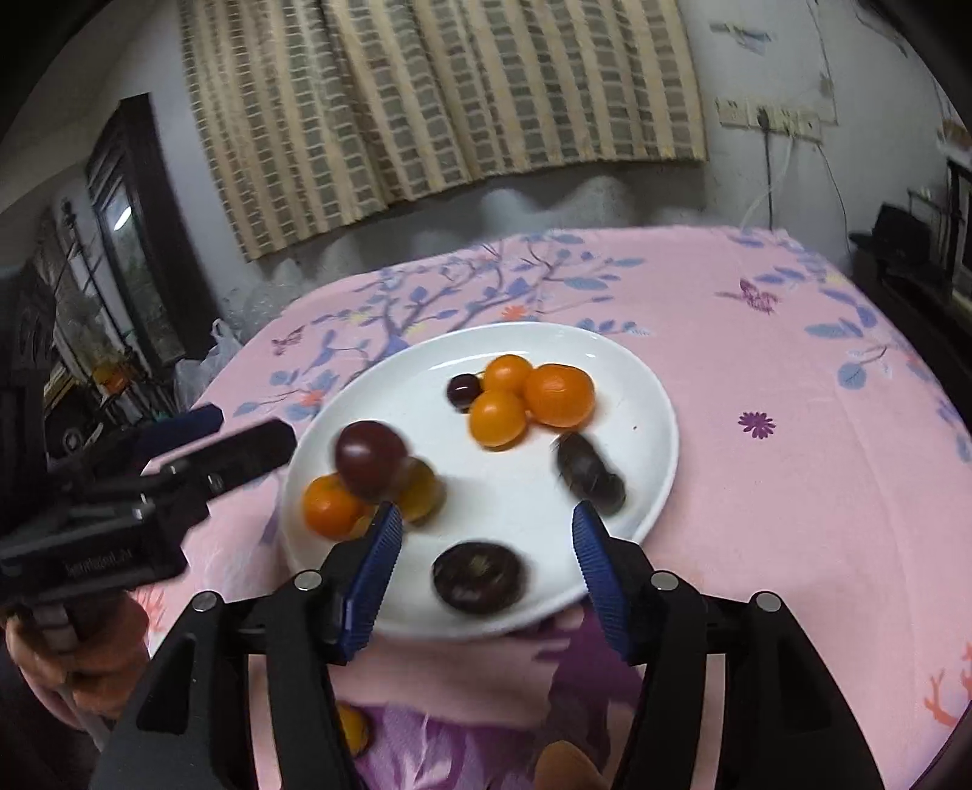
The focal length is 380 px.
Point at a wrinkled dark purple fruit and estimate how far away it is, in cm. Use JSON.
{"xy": [477, 577], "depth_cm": 15.2}
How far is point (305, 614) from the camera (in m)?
0.063
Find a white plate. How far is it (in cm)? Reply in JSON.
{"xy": [508, 498], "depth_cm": 21.6}
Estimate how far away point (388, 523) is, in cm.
10.6
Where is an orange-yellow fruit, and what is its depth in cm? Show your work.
Position in the image: (558, 393)
Endpoints: (524, 396), (594, 396)
Size in pixels = 594 - 524 = 70 px
Actual size: about 4.4 cm
Depth = focal length * actual size / size in pixels = 380 * 4.4 / 70 = 23.9 cm
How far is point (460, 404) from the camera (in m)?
0.275
